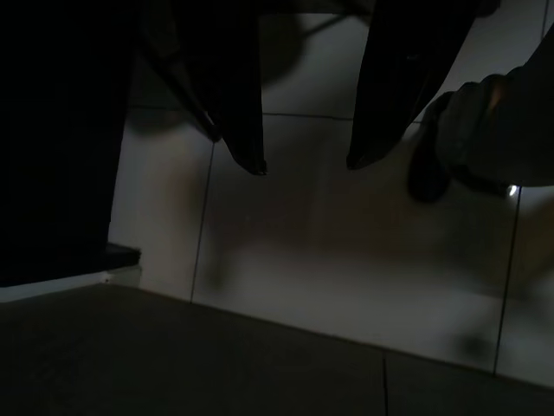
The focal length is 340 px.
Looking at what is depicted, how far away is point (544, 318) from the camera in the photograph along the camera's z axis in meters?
0.536

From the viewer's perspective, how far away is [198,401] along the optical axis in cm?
32.0

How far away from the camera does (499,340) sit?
555 millimetres

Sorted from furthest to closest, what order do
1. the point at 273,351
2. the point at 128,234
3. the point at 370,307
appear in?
the point at 128,234, the point at 370,307, the point at 273,351

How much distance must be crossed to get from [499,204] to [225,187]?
1.618 ft

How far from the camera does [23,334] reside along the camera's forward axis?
414 mm

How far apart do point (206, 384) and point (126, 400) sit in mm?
81

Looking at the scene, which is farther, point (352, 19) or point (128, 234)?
point (128, 234)

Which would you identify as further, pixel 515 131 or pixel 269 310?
pixel 269 310

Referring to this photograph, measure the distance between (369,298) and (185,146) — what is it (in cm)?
48.4

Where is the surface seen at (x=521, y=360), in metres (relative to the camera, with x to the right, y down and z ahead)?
(0.392, 0.233, 0.543)

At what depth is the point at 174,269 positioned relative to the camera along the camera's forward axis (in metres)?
0.730

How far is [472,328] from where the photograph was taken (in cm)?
56.5

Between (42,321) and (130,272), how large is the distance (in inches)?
9.56

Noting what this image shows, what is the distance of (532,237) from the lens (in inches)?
21.41

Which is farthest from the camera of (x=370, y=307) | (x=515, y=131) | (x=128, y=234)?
(x=128, y=234)

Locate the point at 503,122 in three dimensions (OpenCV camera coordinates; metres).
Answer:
(0.172, -0.069, 0.258)

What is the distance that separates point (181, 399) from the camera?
0.319 m

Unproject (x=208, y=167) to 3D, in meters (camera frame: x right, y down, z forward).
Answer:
(-0.143, -0.097, 0.720)

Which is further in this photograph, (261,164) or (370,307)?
(370,307)

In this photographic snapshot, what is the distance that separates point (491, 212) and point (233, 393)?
1.600 ft

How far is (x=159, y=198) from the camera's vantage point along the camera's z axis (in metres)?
0.751

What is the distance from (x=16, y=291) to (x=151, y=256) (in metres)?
0.255
